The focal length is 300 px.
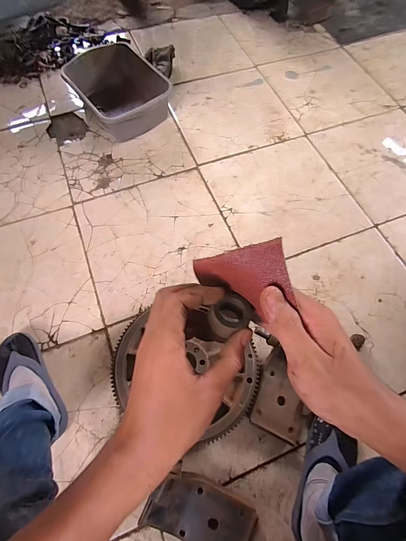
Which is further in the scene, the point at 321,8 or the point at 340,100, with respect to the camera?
the point at 321,8

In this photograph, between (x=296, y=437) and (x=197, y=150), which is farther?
(x=197, y=150)

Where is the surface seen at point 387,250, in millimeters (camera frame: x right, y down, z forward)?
(515, -56, 833)

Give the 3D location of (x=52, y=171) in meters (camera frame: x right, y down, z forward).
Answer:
(-0.478, -0.314, 0.949)

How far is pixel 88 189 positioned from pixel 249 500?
89.6 centimetres

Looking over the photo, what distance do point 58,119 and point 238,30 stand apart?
83.5 centimetres

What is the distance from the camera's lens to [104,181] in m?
0.943

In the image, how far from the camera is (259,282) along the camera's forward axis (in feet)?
0.726

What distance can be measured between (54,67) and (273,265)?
135.0 cm

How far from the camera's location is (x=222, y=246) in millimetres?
844

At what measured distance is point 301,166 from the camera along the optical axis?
0.965m

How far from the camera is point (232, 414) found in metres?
0.617

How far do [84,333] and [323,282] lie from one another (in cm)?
62.9

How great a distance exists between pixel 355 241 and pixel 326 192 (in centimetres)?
18.8

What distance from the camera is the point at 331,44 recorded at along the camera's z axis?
125.0 cm

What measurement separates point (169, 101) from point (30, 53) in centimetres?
58.1

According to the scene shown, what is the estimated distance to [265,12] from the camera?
4.496 feet

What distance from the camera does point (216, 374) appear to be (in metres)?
0.215

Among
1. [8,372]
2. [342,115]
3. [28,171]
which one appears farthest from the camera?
[342,115]

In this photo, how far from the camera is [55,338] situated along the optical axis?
0.725 m

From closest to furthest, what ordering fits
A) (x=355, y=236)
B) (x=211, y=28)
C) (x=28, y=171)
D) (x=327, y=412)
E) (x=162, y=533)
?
(x=327, y=412) < (x=162, y=533) < (x=355, y=236) < (x=28, y=171) < (x=211, y=28)

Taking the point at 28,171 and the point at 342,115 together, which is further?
the point at 342,115

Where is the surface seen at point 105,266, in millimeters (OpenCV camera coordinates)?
(-263, -12, 808)
